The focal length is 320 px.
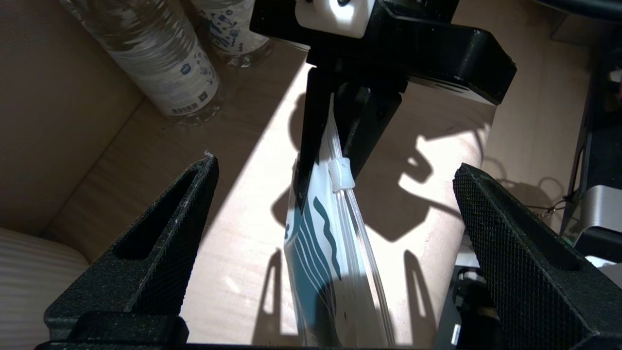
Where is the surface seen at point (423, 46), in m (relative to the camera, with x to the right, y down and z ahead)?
(0.035, -0.041, 0.097)

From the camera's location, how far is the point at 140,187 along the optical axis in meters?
0.31

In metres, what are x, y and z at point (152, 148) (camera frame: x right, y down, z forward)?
(-0.163, -0.034, 0.322)

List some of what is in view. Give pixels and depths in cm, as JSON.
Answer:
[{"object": "white slider", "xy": [340, 175], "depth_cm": 11.7}]

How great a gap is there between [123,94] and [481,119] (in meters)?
0.36

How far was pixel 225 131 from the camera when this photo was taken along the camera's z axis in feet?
1.06

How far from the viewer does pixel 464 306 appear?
0.76m

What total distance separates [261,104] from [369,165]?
0.13 metres

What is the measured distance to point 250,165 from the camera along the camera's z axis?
11.94 inches

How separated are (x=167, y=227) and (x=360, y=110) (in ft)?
0.27

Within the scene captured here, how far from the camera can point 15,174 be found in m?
0.25

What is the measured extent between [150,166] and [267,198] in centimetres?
12.6

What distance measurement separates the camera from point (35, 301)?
0.715 feet

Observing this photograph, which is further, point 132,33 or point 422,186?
point 422,186

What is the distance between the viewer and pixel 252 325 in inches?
9.73

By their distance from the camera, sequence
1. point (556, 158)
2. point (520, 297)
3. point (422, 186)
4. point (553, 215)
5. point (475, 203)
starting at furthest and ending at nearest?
point (556, 158), point (553, 215), point (422, 186), point (475, 203), point (520, 297)

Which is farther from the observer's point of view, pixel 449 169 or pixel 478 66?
pixel 449 169

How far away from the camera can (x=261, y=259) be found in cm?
26.7
